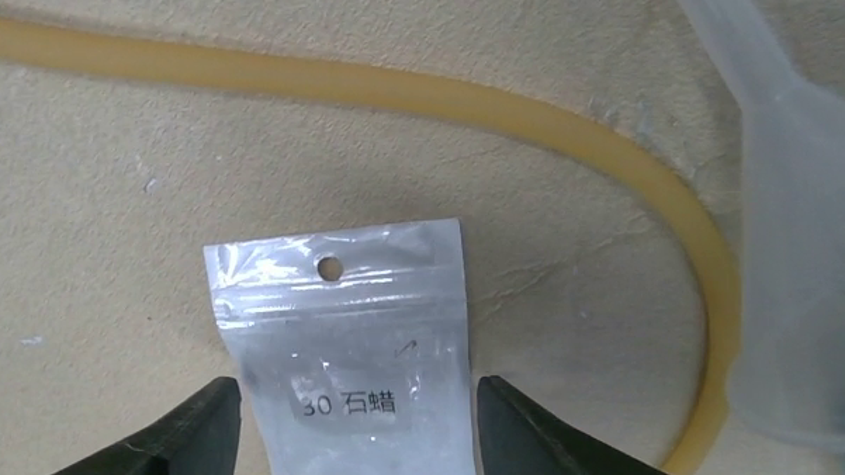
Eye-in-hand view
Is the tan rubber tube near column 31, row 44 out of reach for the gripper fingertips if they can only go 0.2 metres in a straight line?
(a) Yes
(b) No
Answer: b
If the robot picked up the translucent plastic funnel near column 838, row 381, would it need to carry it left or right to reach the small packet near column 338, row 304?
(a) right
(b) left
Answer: b
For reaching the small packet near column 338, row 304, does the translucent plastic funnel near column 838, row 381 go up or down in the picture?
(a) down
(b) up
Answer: b
